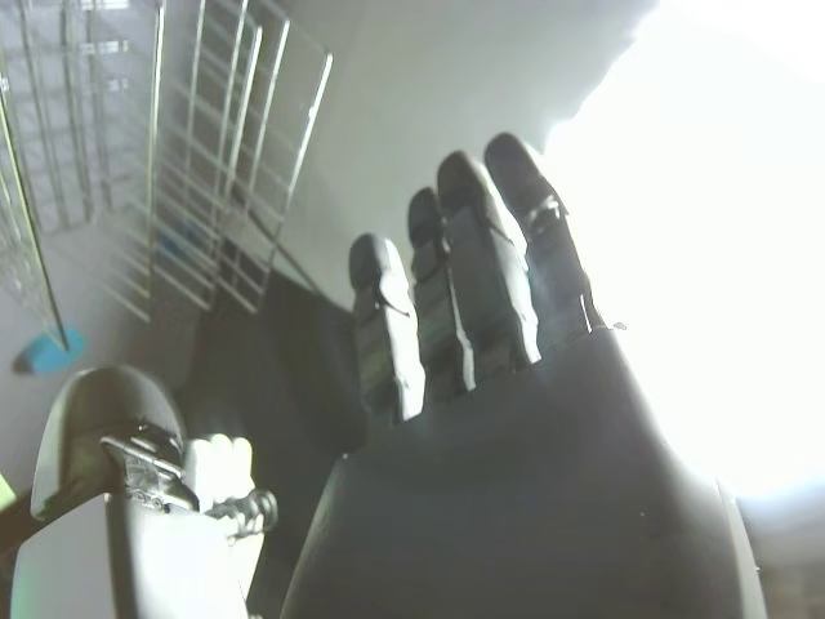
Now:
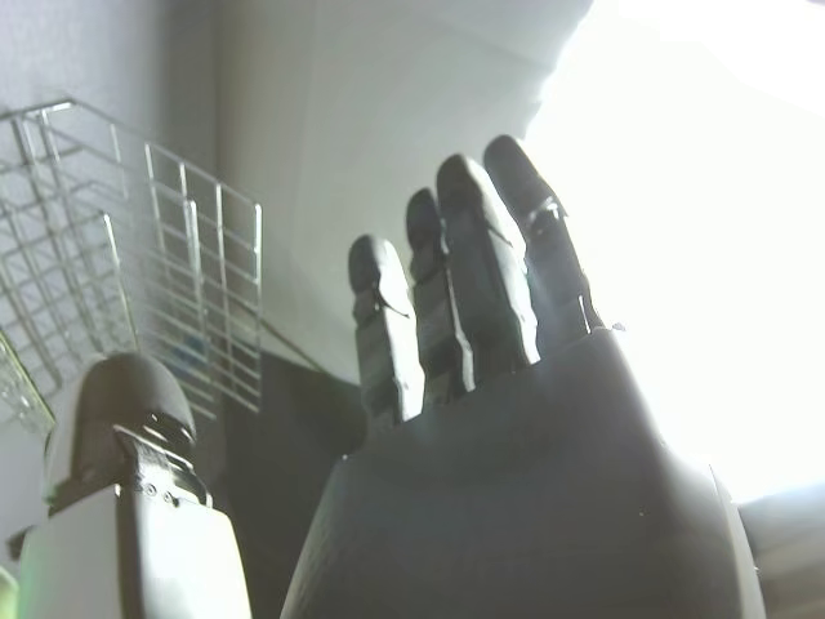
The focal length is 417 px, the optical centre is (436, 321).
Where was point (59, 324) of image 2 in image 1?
[58, 196]
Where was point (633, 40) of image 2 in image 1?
out of view
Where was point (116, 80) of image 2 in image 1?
out of view
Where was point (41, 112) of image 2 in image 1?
out of view
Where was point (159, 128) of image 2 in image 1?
out of view
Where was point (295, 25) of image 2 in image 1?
out of view
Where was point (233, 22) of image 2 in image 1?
out of view
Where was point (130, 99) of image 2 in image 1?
out of view
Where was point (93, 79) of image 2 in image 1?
out of view
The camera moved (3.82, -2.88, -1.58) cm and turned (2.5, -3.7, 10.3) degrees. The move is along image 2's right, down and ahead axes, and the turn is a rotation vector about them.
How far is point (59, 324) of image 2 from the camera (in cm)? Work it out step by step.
Same point in image 1: (58, 196)
Lens distortion: small
Without the rotation = (58, 196) rotated by (-2.5, 3.7, -10.3) degrees = (94, 284)
Shift in y = 284 − 324 = -40 px
Pixels from centre = 284 − 321 = -37 px
Depth = (focal length × move down − pixels from centre × move ahead) / shift = (417 × (-2.88) − (-37) × (-1.58)) / (-40) = (-1200.96 − 58.46) / (-40) = -1259.42 / (-40) = 31.5 cm
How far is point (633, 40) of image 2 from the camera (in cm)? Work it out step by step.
Same point in image 1: out of view, so can't triangulate
Depth ≈ 27.9 cm
